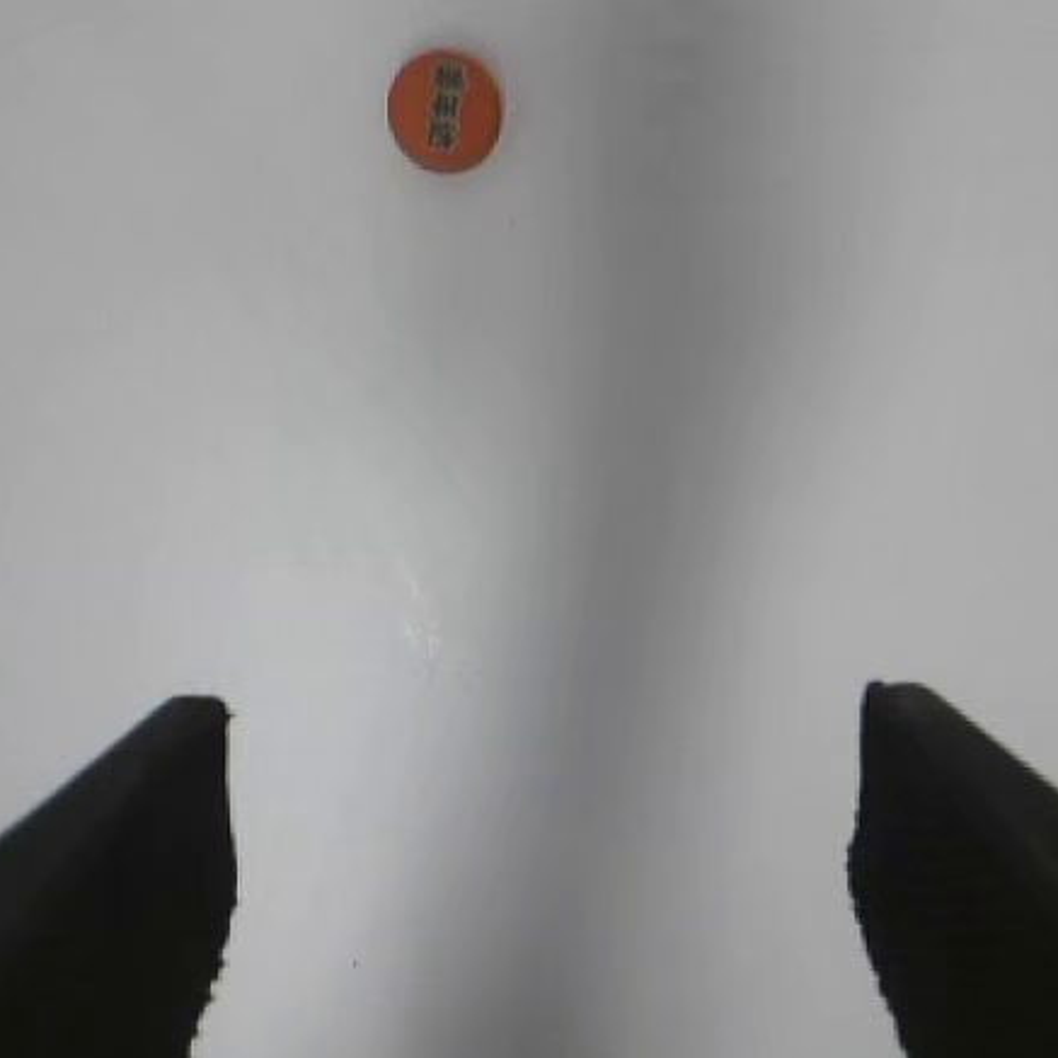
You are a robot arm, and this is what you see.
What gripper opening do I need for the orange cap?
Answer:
0.027 m, roughly.
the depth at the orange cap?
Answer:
The camera is 0.287 m from the orange cap.
